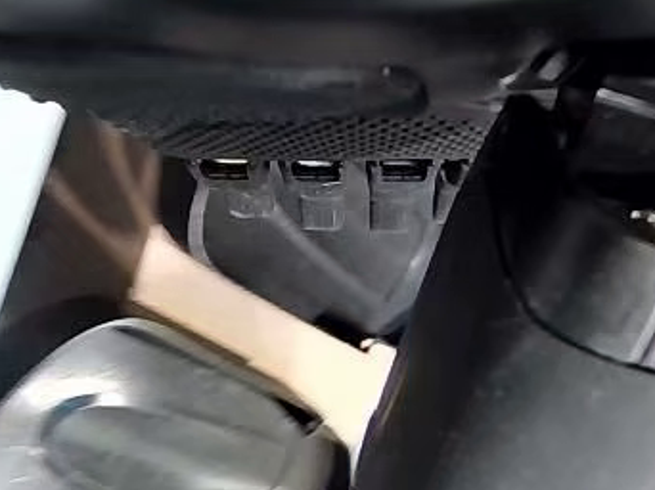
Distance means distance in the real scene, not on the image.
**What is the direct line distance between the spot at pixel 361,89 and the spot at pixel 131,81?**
roughly 0.024 metres

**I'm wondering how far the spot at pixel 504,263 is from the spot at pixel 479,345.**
roughly 0.010 metres

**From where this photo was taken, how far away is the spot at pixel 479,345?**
roughly 0.065 metres

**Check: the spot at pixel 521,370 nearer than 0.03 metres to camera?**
no

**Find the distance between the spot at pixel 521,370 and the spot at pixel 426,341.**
roughly 0.014 metres

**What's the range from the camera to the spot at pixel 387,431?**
roughly 0.080 metres

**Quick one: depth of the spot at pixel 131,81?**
roughly 0.064 metres

